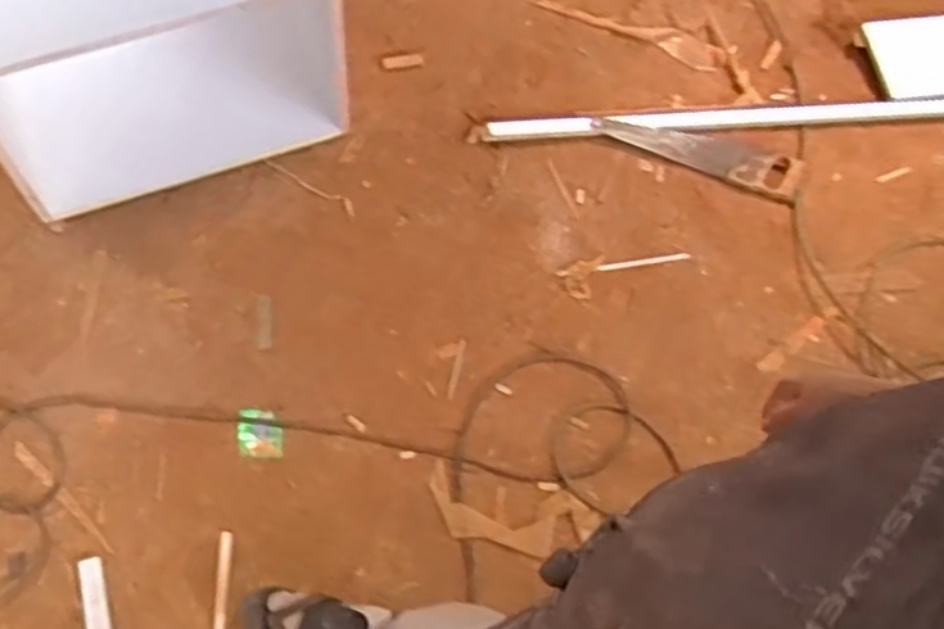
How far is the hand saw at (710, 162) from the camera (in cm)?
165.5
